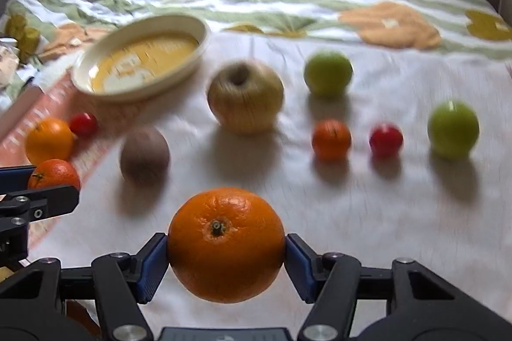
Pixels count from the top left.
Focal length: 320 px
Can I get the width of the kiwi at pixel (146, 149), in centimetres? about 4.7 cm
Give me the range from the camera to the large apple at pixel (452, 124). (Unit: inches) about 9.2 in
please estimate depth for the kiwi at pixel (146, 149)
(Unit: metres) about 0.287 m
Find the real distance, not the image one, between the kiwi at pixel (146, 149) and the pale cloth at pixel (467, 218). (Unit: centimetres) about 29.4 cm
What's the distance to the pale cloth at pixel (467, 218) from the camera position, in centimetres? about 21.8 cm
